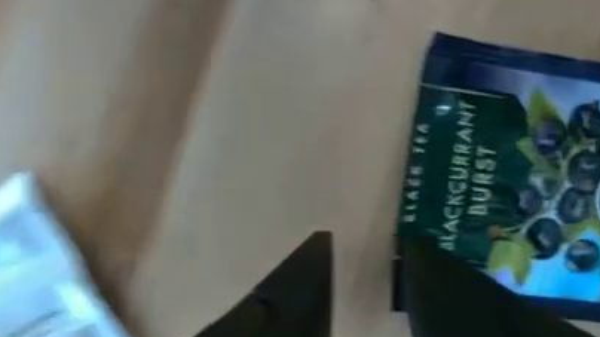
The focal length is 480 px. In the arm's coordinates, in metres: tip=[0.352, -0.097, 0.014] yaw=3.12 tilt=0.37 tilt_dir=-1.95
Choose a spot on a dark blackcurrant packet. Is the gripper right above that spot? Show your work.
Dark blackcurrant packet: pixel (545, 178)
Going straight down, the gripper lands at: (369, 252)
Gap right in the picture ≈ 0.046 m
Gap up in the picture ≈ 0.018 m
Picture right, in the arm's axes = (cos(yaw), sin(yaw)) = (cos(3.12), sin(3.12)) = (-1.000, 0.022)
Picture up, in the arm's axes = (-sin(yaw), cos(yaw)) = (-0.022, -1.000)
Move = gap right × picture right + gap up × picture up = 0.046 × (-1.000, 0.022) + 0.018 × (-0.022, -1.000) = (-0.046, -0.017) m
Goal = tip + move = (0.352, -0.097) + (-0.046, -0.017) = (0.306, -0.114) m
Distance to move = √((-0.046)² + (-0.017)²) = 0.049 m
Lined up (within 0.02 m)? 0.049 ≥ 0.02, so no
